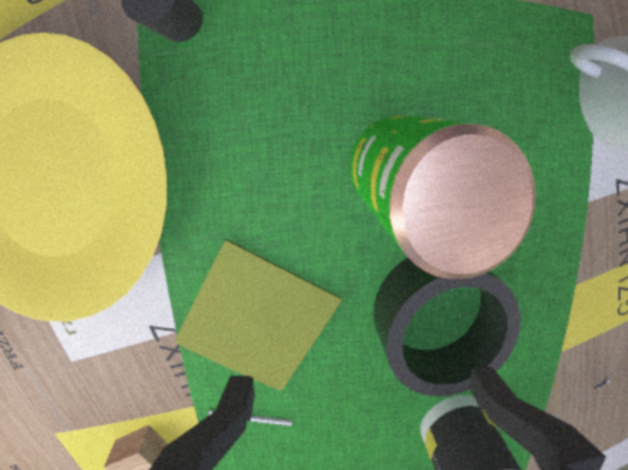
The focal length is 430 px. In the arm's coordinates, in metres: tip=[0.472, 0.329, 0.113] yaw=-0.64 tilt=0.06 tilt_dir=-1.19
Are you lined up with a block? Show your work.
Block: pixel (134, 456)
Going straight down, the gripper lands at: (332, 266)
Error right in the image ~ -0.165 m
Error up in the image ~ -0.149 m
Image right, in the arm's axes = (cos(yaw), sin(yaw)) = (cos(-0.64), sin(-0.64)) = (0.802, -0.597)
Image up, in the arm's axes = (-sin(yaw), cos(yaw)) = (0.597, 0.802)
Move = error right * image right + error up * image up = -0.165 * (0.802, -0.597) + (-0.149) * (0.597, 0.802) = (-0.221, -0.021) m
Goal = tip + move = (0.472, 0.329) + (-0.221, -0.021) = (0.251, 0.308) m
Distance to move = sqrt((-0.221)**2 + (-0.021)**2) = 0.222 m
Lined up (within 0.02 m)? 0.222 >= 0.02, so no
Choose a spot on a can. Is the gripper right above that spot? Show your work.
Can: pixel (445, 191)
Going straight down, the gripper lands at: (332, 266)
Error right in the image ~ 0.031 m
Error up in the image ~ 0.077 m
Image right, in the arm's axes = (cos(yaw), sin(yaw)) = (cos(-0.64), sin(-0.64)) = (0.802, -0.597)
Image up, in the arm's axes = (-sin(yaw), cos(yaw)) = (0.597, 0.802)
Move = error right * image right + error up * image up = 0.031 * (0.802, -0.597) + 0.077 * (0.597, 0.802) = (0.071, 0.043) m
Goal = tip + move = (0.472, 0.329) + (0.071, 0.043) = (0.543, 0.372) m
Distance to move = sqrt(0.071**2 + 0.043**2) = 0.083 m
Lined up (within 0.02 m)? 0.083 >= 0.02, so no
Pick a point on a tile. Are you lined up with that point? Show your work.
Tile: pixel (255, 315)
Going straight down, the gripper lands at: (332, 266)
Error right in the image ~ -0.055 m
Error up in the image ~ -0.035 m
Image right, in the arm's axes = (cos(yaw), sin(yaw)) = (cos(-0.64), sin(-0.64)) = (0.802, -0.597)
Image up, in the arm's axes = (-sin(yaw), cos(yaw)) = (0.597, 0.802)
Move = error right * image right + error up * image up = -0.055 * (0.802, -0.597) + (-0.035) * (0.597, 0.802) = (-0.065, 0.005) m
Goal = tip + move = (0.472, 0.329) + (-0.065, 0.005) = (0.407, 0.334) m
Distance to move = sqrt((-0.065)**2 + 0.005**2) = 0.065 m
Lined up (within 0.02 m)? 0.065 >= 0.02, so no
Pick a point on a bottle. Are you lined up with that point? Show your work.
Bottle: pixel (466, 444)
Going straight down, the gripper lands at: (332, 266)
Error right in the image ~ 0.099 m
Error up in the image ~ -0.128 m
Image right, in the arm's axes = (cos(yaw), sin(yaw)) = (cos(-0.64), sin(-0.64)) = (0.802, -0.597)
Image up, in the arm's axes = (-sin(yaw), cos(yaw)) = (0.597, 0.802)
Move = error right * image right + error up * image up = 0.099 * (0.802, -0.597) + (-0.128) * (0.597, 0.802) = (0.003, -0.162) m
Goal = tip + move = (0.472, 0.329) + (0.003, -0.162) = (0.475, 0.167) m
Distance to move = sqrt(0.003**2 + (-0.162)**2) = 0.162 m
Lined up (within 0.02 m)? 0.162 >= 0.02, so no
